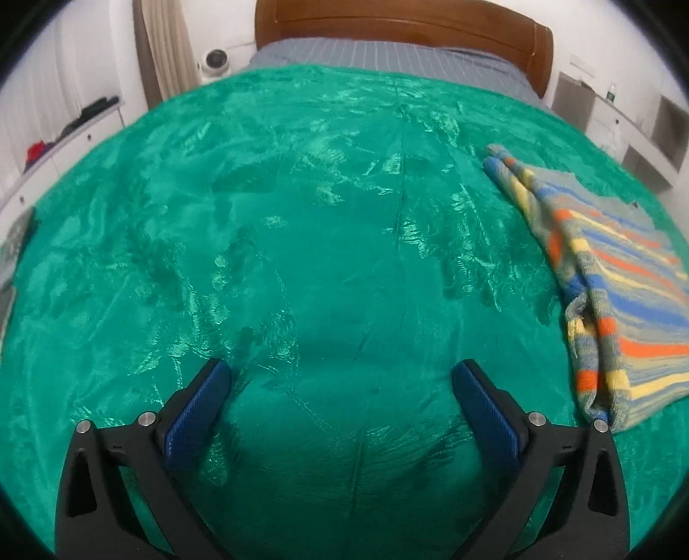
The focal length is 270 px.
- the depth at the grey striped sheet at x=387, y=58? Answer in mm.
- About 779 millimeters from the camera.
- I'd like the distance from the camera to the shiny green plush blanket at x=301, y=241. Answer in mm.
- Approximately 127 millimeters.
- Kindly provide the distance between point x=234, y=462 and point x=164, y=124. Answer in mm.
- I'd say 452 millimeters.
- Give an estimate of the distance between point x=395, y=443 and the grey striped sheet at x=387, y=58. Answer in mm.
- It's about 1214 millimeters.
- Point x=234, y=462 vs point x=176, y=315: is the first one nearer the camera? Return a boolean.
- true
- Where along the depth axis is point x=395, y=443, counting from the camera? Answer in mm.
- Roughly 77 millimeters from the viewpoint.
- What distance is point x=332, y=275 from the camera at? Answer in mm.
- Roughly 114 millimeters.
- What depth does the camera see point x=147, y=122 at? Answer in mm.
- Estimated at 327 millimeters.
